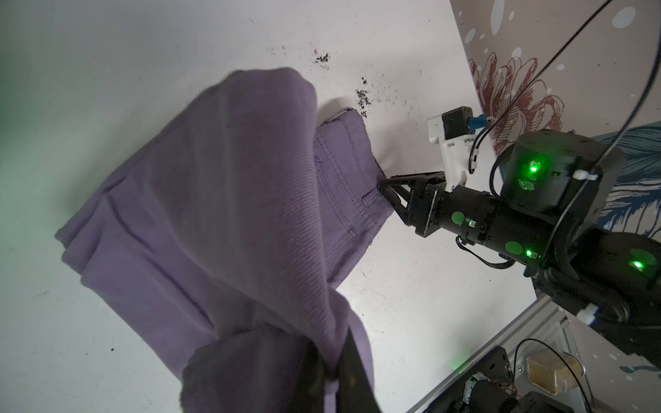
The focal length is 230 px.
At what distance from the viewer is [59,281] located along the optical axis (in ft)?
0.82

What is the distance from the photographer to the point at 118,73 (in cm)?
28.5

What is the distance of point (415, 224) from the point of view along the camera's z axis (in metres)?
0.31

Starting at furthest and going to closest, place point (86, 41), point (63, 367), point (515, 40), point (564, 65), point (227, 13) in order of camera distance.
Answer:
1. point (515, 40)
2. point (564, 65)
3. point (227, 13)
4. point (86, 41)
5. point (63, 367)

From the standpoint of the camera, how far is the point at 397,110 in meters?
0.42

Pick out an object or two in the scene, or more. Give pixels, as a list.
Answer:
- raised leg (250, 178)

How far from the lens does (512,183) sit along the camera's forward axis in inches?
8.56

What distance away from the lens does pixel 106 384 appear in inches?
10.19

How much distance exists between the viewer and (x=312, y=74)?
371 mm

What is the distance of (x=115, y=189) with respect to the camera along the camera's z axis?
254 mm

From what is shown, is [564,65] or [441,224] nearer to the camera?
[441,224]

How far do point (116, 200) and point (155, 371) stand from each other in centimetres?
19.3

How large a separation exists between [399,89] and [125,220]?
44.9 centimetres

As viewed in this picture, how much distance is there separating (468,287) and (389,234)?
0.667ft

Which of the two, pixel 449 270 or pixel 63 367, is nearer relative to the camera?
pixel 63 367

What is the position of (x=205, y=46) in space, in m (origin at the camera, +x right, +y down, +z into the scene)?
(-0.171, -0.203, 0.321)

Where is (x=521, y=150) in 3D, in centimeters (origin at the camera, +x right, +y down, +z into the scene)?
(17.4, -4.4, 20.9)

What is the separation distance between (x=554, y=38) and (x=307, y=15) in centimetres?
43.2
